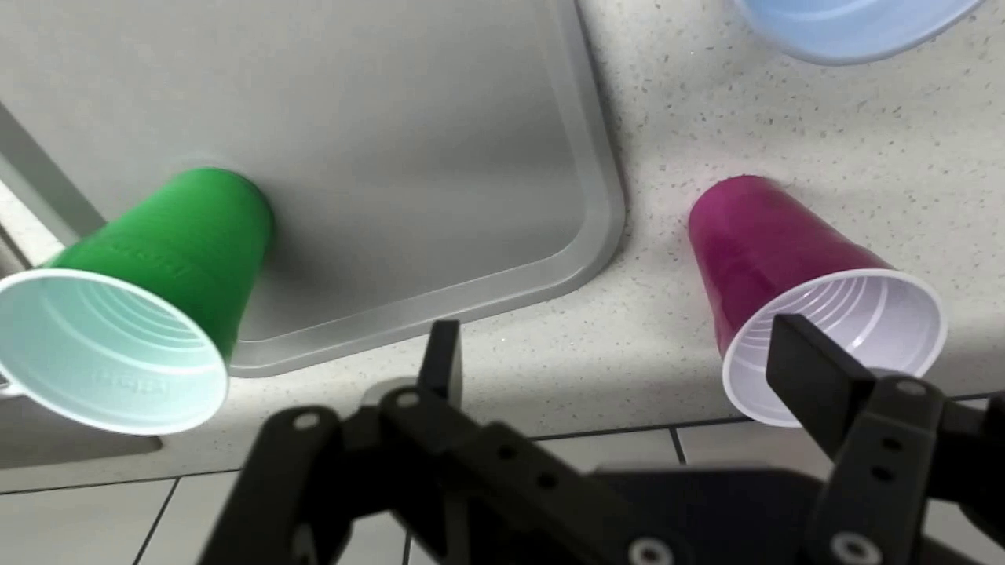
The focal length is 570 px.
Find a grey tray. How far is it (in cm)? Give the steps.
Location: (403, 111)
Edges: (12, 188), (619, 188)
Apparent size = 619 - 12 = 607 px
Real size ~ 32.0 cm
Distance from the camera = focal length * real size / apparent size = 570 * 32.0 / 607 = 30.0 cm
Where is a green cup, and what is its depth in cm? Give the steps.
Location: (120, 316)
Edges: (88, 424), (153, 195)
Apparent size = sqrt((153 - 88)**2 + (424 - 195)**2) = 238 px
Real size ~ 10.7 cm
Distance from the camera = focal length * real size / apparent size = 570 * 10.7 / 238 = 25.6 cm
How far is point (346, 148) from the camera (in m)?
0.307
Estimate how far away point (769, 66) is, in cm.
29.0
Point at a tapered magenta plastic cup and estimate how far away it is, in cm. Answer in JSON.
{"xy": [780, 265], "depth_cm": 24.2}
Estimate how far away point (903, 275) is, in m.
0.223
